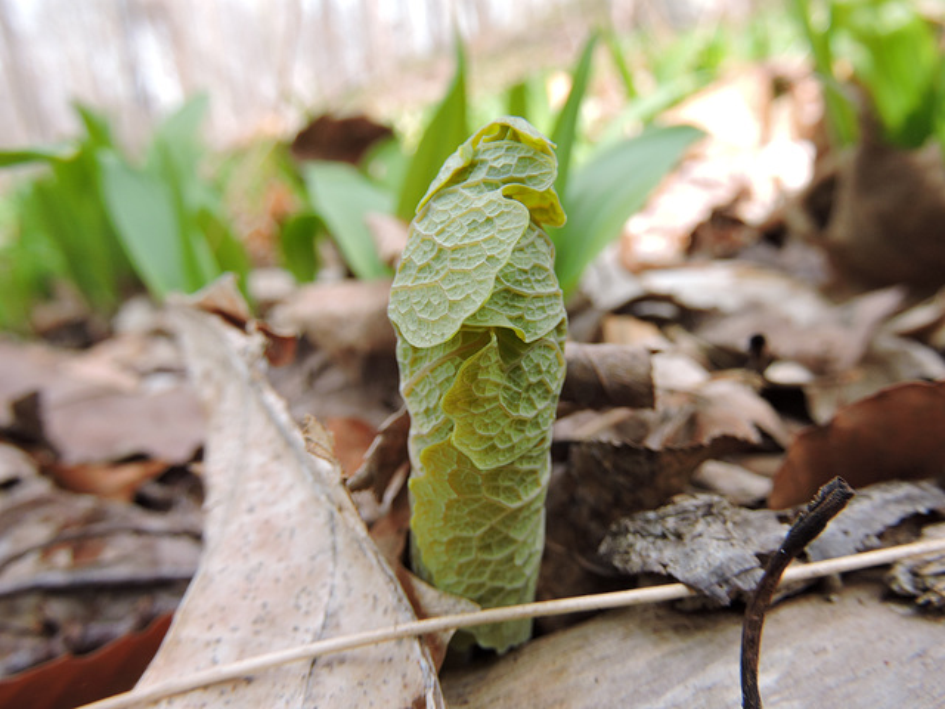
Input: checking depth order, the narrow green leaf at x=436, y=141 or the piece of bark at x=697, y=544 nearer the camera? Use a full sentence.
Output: Measured from the camera, the closer of the narrow green leaf at x=436, y=141 and the piece of bark at x=697, y=544 is the piece of bark.
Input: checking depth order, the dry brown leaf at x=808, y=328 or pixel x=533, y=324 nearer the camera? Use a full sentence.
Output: Measured from the camera, the closer of the dry brown leaf at x=808, y=328 and pixel x=533, y=324 is pixel x=533, y=324.
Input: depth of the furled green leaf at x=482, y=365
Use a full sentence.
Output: The furled green leaf at x=482, y=365 lies at roughly 3.9 inches from the camera.
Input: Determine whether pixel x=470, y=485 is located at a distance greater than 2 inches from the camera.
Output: yes
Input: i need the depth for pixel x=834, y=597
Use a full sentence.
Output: Along the camera's viewing axis, pixel x=834, y=597 is 4.5 inches out.
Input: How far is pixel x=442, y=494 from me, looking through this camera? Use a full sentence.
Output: In this image, the depth of pixel x=442, y=494 is roughly 4.2 inches.
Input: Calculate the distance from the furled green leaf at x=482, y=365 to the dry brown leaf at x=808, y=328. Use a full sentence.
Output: Taking depth into account, the furled green leaf at x=482, y=365 and the dry brown leaf at x=808, y=328 are 5.1 inches apart.
